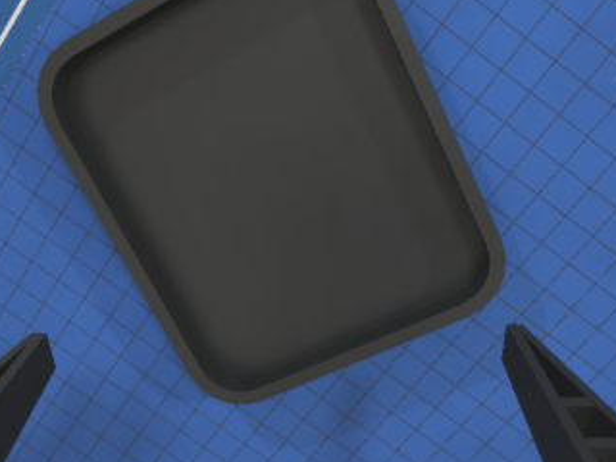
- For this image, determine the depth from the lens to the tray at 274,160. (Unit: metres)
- About 0.210 metres
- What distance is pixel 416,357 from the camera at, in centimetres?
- About 22.4 centimetres
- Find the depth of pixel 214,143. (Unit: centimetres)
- About 21.1 centimetres
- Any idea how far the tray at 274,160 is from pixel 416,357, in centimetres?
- About 9.1 centimetres
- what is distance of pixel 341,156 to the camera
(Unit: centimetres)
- About 20.7 centimetres
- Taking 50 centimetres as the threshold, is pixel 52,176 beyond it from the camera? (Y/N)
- N
